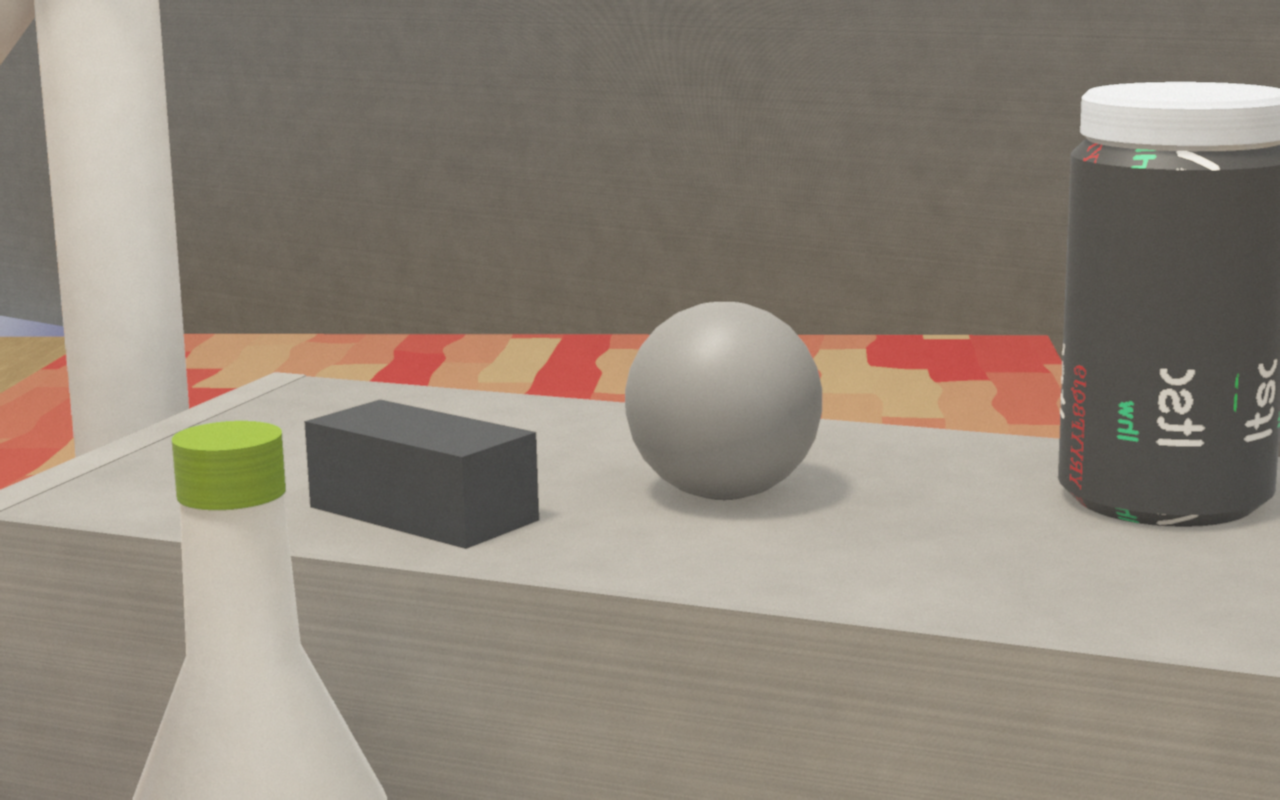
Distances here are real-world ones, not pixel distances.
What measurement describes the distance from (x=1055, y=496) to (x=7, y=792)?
379 millimetres

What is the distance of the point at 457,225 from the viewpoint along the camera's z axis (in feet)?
14.993

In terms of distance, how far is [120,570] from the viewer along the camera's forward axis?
2.019 ft

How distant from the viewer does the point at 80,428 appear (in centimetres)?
81.8

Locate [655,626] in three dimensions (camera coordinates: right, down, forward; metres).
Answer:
(0.005, 0.066, 0.547)

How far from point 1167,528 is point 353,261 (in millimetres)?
4317

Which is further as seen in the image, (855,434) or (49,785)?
(855,434)

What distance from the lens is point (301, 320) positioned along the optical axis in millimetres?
4960

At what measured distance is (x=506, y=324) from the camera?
4549mm

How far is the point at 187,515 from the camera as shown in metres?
0.513

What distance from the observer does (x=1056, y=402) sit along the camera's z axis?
169.5 centimetres

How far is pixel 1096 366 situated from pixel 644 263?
145.14 inches

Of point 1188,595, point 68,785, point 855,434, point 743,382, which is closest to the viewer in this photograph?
point 1188,595

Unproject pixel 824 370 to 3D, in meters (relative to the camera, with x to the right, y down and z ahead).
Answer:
(0.180, -0.029, 1.827)

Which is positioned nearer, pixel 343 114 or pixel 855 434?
pixel 855 434

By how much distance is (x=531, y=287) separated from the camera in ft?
14.689

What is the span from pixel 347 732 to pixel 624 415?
23.3cm
